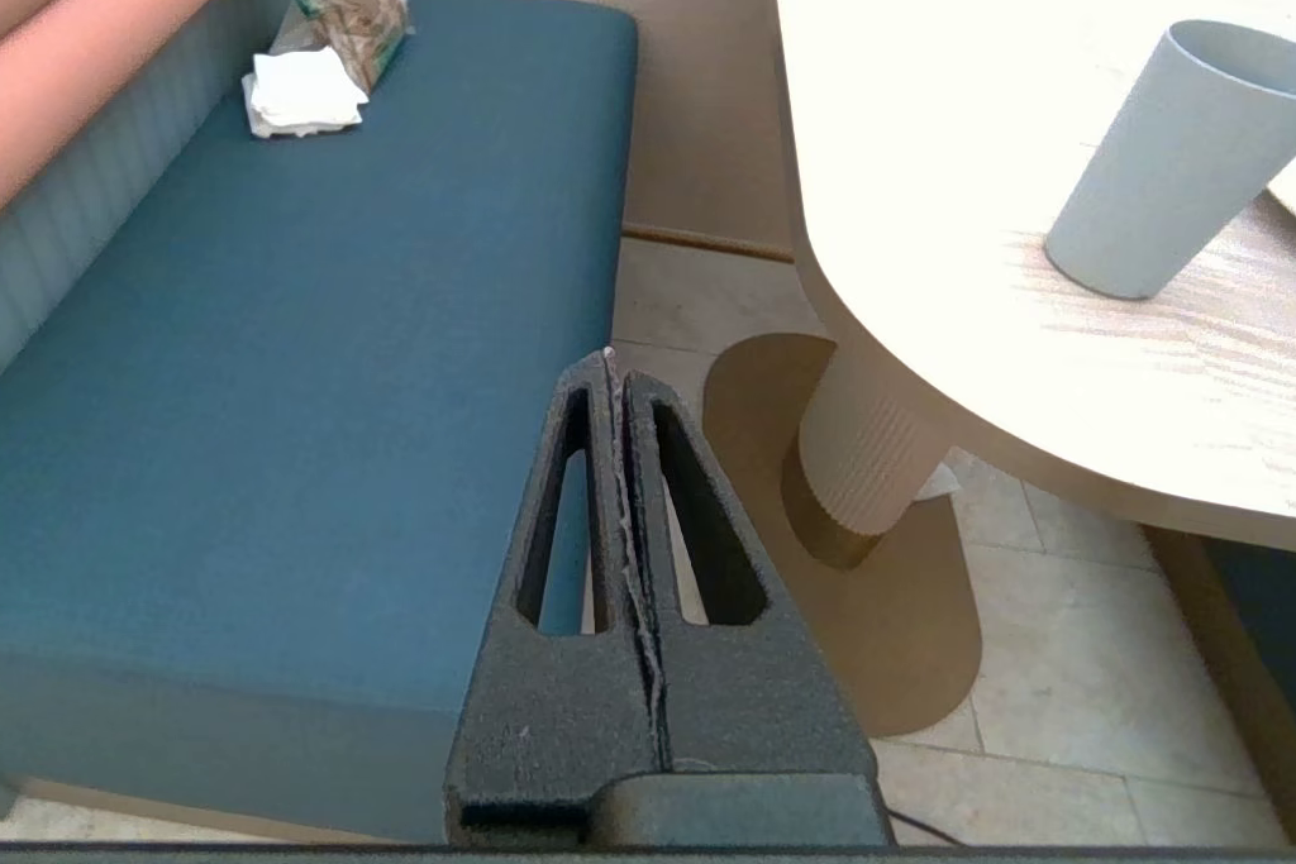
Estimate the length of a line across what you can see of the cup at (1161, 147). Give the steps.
Physical size ≈ 6.9 cm
Opposite edges: (1114, 119), (1251, 199)
Apparent size = √((1251 − 1114)² + (199 − 119)²) = 159 px
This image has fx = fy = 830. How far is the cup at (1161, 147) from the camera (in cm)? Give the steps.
Distance from the camera = focal length × physical size ÷ apparent size = 830 × 6.9 ÷ 159 = 36.0 cm
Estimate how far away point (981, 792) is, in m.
1.026
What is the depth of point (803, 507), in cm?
120.2
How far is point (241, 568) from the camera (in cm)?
61.9
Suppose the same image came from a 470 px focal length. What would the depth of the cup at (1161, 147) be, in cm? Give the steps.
Distance from the camera = focal length × physical size ÷ apparent size = 470 × 6.9 ÷ 159 = 20.4 cm
